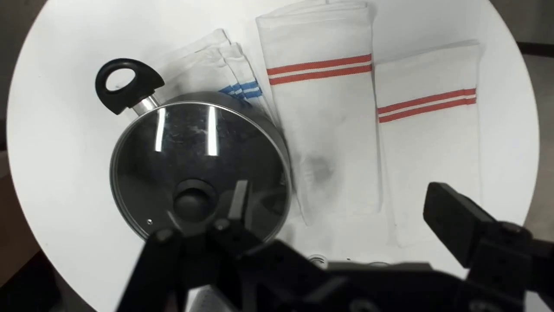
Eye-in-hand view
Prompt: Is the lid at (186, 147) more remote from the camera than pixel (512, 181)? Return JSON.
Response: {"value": false}

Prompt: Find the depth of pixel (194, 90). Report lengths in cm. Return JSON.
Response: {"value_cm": 48.6}

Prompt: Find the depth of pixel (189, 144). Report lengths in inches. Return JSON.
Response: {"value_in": 15.9}

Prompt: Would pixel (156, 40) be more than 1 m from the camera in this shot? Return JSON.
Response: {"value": false}

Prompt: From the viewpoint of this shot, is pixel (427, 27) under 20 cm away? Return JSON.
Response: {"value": false}

